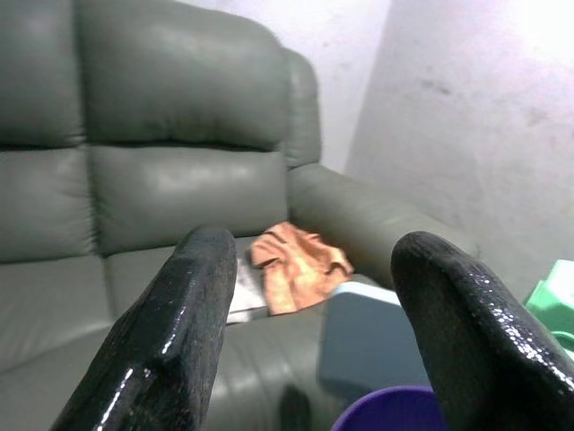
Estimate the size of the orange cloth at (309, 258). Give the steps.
Real span: about 19.4 cm
Edge pixels: (264, 276), (335, 248)
Apparent span = sqrt((335 - 264)^2 + (276 - 248)^2) = 76 px
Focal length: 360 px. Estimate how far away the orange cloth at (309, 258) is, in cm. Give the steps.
Distance = focal length * real span / apparent span = 360 * 19.4 / 76 = 91.9 cm
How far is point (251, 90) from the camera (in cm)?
97.8
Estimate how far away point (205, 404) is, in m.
0.07
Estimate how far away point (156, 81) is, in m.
0.86
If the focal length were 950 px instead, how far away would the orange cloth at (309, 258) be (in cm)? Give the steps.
Distance = focal length * real span / apparent span = 950 * 19.4 / 76 = 242.5 cm
